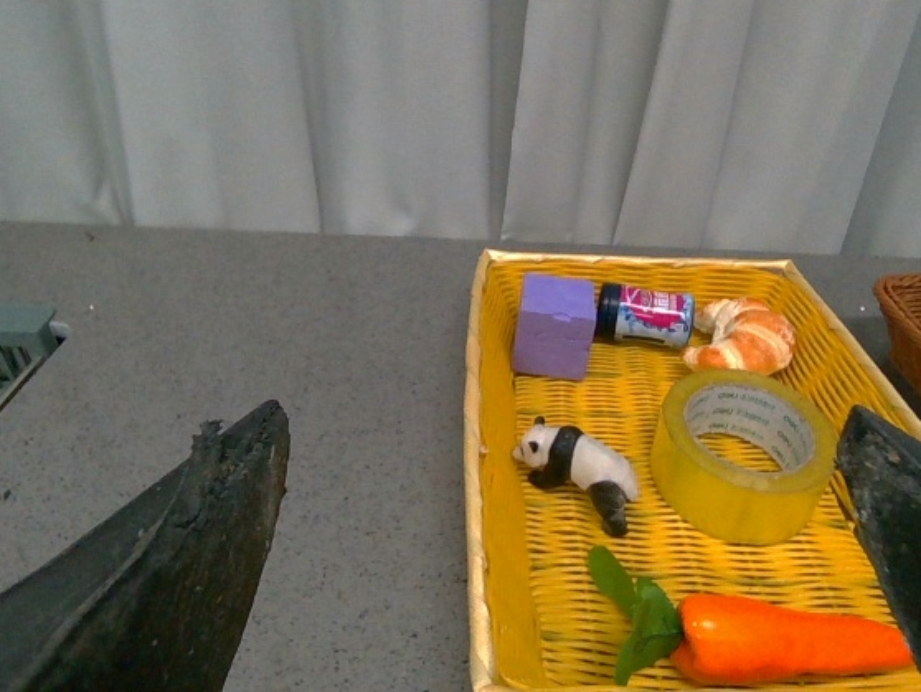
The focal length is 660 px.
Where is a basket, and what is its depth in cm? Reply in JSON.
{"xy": [543, 630], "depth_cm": 35.0}
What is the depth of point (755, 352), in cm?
50.8
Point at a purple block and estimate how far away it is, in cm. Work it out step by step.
Position in the image: (558, 311)
Opposite edges: (549, 375), (562, 278)
Size in pixels = sqrt((562 - 549)^2 + (375 - 278)^2) = 98 px
Real size ≈ 7.8 cm
Depth = focal length * real size / size in pixels = 660 * 7.8 / 98 = 52.5 cm
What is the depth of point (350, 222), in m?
0.73
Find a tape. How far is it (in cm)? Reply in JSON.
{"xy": [735, 502], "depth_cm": 39.3}
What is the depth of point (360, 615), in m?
0.37
